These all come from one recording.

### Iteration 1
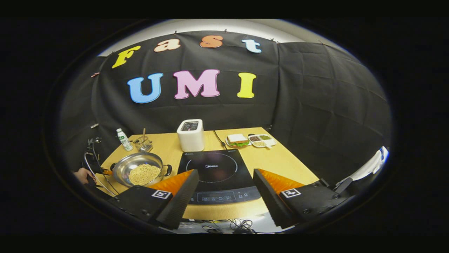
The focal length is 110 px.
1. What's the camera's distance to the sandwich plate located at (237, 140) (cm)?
Looks like 57.6 centimeters.
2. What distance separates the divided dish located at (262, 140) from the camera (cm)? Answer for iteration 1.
Close to 64.5 centimeters.

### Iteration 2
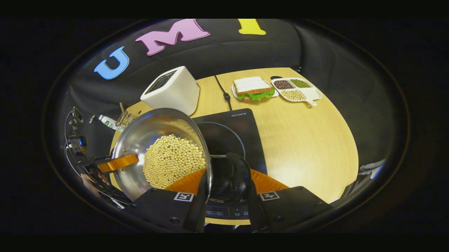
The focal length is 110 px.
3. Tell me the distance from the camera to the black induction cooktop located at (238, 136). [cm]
It's roughly 20.4 centimeters from the lens.
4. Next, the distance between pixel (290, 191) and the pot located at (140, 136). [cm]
They're about 30.1 centimeters apart.

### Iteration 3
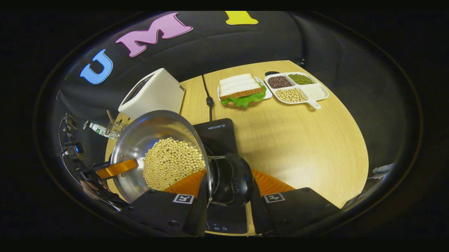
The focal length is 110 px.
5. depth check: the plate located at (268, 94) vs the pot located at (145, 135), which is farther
The plate is the more distant one.

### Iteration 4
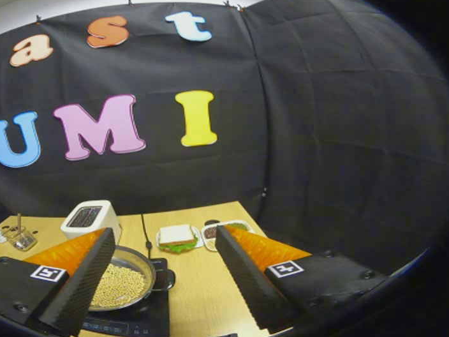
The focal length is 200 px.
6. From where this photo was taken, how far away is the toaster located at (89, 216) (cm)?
About 44.5 centimeters from the camera.
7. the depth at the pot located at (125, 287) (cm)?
Depth: 30.2 centimeters.
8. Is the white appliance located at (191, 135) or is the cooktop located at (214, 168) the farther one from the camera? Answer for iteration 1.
Probably the white appliance.
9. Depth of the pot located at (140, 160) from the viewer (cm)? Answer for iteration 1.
That's 38.5 centimeters.
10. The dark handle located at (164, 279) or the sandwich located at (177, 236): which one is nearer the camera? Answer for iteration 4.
I'd say the dark handle.
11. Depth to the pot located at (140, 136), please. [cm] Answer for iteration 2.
19.6 centimeters from the camera.
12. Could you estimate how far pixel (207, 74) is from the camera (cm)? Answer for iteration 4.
It's about 72.5 centimeters away.
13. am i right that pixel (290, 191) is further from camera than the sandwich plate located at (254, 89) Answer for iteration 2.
no
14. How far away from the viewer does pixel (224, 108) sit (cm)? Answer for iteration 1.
Approximately 87.0 centimeters.
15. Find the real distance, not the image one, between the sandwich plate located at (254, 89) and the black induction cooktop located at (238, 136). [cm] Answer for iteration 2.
It comes to 15.7 centimeters.
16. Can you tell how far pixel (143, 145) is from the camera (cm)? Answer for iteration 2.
Somewhere near 20.4 centimeters.
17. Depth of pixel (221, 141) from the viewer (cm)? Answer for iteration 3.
It's roughly 19.2 centimeters from the lens.
